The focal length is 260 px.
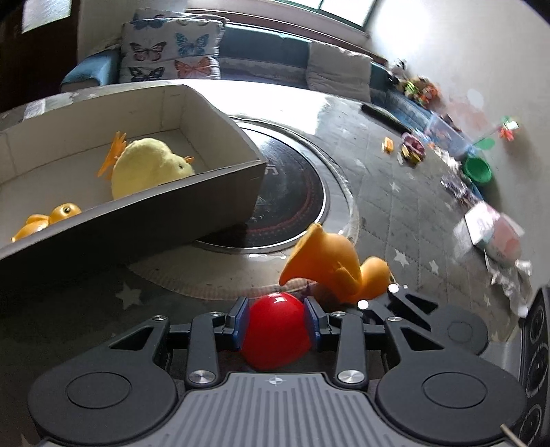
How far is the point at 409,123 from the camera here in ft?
5.841

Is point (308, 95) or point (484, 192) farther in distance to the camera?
point (484, 192)

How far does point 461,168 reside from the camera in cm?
148.4

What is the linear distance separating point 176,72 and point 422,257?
1.492 m

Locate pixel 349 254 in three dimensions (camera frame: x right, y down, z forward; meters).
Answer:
(0.053, 0.010, 0.181)

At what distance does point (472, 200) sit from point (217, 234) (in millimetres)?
509

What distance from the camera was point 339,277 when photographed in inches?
6.89

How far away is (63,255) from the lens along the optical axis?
0.387ft

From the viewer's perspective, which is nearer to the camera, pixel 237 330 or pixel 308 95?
pixel 237 330

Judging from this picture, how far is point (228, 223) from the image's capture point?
21.8 centimetres

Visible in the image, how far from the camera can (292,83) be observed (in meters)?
1.652

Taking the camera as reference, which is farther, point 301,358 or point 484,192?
point 484,192

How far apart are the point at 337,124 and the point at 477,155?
1.736 m

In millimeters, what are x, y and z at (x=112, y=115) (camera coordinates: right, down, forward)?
(-190, -145, 224)

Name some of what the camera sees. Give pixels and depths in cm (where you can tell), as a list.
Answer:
- small orange toy (48, 220)
- cardboard box (155, 217): 15.4 cm
- yellow plush chick (148, 169): 17.9 cm
- worktop (395, 206): 33.2 cm
- orange duck (335, 265): 17.5 cm
- red ball (275, 330): 13.2 cm

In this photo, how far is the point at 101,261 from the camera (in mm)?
150

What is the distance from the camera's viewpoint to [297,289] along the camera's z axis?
0.207m

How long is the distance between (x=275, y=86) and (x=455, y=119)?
1.950 meters
